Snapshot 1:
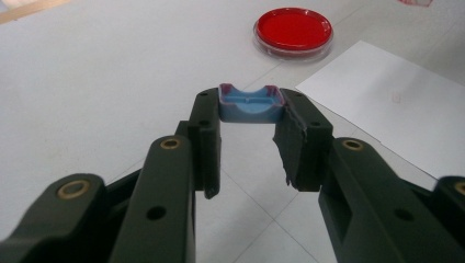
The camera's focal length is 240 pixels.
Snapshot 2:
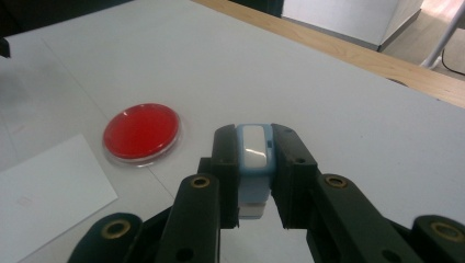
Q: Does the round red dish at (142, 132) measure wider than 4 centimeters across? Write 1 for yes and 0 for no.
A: 1
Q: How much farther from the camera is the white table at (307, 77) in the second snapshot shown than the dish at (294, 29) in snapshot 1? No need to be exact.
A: 8 centimeters
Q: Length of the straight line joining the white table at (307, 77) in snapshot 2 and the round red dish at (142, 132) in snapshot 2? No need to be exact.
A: 22 centimeters
